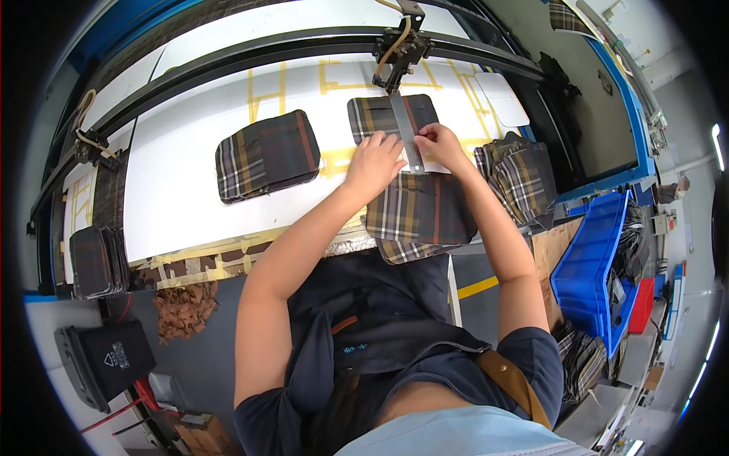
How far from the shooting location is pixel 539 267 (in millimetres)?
531

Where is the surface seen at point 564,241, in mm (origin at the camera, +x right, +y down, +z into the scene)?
(607, 47, 571)

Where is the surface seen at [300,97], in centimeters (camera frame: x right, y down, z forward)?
(-16.3, -27.7, 42.8)

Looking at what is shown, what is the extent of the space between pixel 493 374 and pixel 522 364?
0.038m

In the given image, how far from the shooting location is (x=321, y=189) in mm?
406

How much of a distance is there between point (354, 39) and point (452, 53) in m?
0.205

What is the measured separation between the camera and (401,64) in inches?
13.84

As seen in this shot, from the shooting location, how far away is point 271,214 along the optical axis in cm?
38.7

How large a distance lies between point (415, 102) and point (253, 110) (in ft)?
1.185

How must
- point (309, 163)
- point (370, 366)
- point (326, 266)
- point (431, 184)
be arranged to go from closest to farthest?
point (370, 366)
point (309, 163)
point (431, 184)
point (326, 266)

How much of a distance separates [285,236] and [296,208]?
7.4 centimetres

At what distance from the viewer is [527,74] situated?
0.429m

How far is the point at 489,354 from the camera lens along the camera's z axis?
255 mm

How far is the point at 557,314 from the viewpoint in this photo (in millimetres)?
518

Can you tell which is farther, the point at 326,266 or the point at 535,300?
the point at 326,266

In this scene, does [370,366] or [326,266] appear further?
[326,266]

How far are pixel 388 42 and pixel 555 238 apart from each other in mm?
681

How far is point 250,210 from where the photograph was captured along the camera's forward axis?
0.377 m

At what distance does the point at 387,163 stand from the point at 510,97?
0.496 metres

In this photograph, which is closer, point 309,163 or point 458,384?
point 458,384

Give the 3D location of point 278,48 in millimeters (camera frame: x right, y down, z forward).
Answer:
(-164, -297, 280)

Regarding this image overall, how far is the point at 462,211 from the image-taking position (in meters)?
0.454

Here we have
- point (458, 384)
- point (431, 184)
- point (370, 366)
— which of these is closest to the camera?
point (458, 384)
